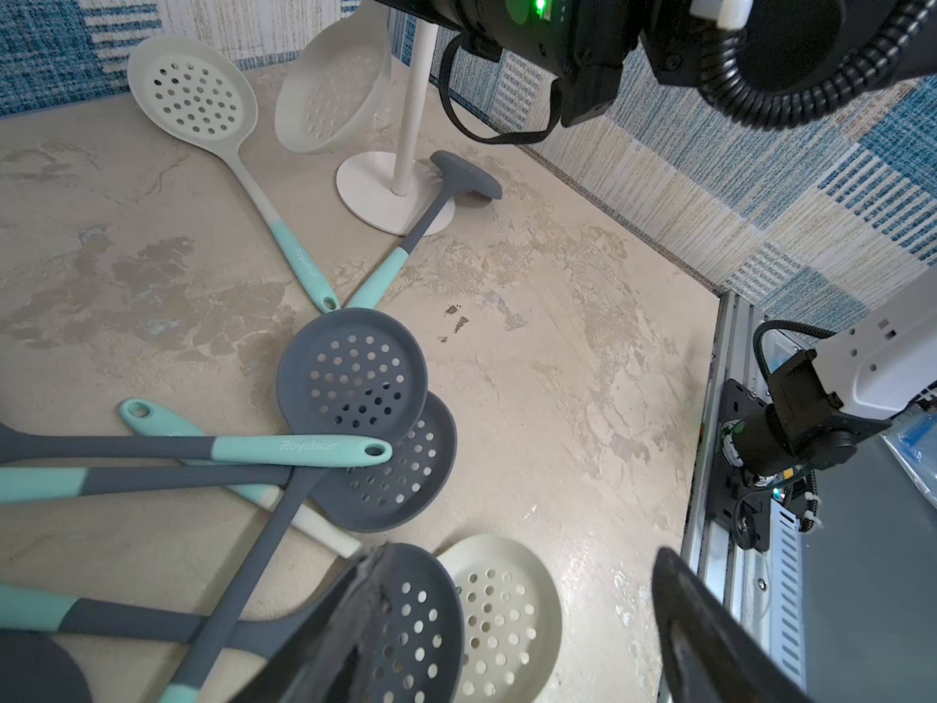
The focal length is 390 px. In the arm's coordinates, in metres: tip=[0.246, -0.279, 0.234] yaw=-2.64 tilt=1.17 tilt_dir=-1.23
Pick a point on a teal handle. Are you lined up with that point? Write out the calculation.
Teal handle: pixel (370, 294)
Spot straight below the gripper: (402, 634)
Gap right in the image: about -0.076 m
Gap up in the image: about 0.246 m
Image right, in the arm's axes = (cos(yaw), sin(yaw)) = (cos(-2.64), sin(-2.64)) = (-0.877, -0.481)
Image up, in the arm's axes = (-sin(yaw), cos(yaw)) = (0.481, -0.877)
Move = gap right * image right + gap up * image up = -0.076 * (-0.877, -0.481) + 0.246 * (0.481, -0.877) = (0.185, -0.179) m
New position = tip + move = (0.246, -0.279) + (0.185, -0.179) = (0.431, -0.458) m
Length of the move = sqrt(0.185^2 + (-0.179)^2) = 0.257 m
Lined up (within 0.02 m)? 0.257 >= 0.02, so no
